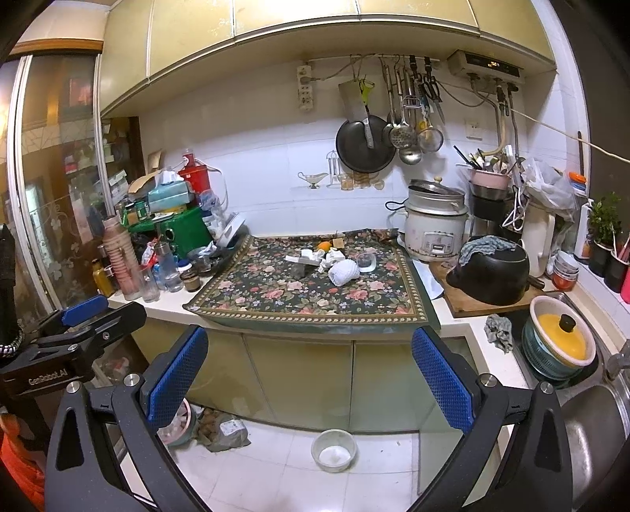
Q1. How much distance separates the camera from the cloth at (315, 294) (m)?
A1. I'd estimate 0.729 m.

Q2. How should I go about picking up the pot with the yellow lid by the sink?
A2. Hold it by the body with a steady grip and keep it level, so the lid doesn't slide off.

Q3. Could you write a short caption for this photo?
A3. Two gripper jaws with blue pads reach toward a cluttered kitchen counter covered by a floral mat.

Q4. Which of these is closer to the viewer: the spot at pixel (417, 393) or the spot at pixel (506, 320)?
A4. The spot at pixel (506, 320) sits closer.

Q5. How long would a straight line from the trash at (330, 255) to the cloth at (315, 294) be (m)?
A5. Looks like 0.146 m.

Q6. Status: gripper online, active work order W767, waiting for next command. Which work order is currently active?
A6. Work order W767

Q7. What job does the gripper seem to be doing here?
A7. It looks like it is about to tidy up the crumpled white items lying on the floral mat.

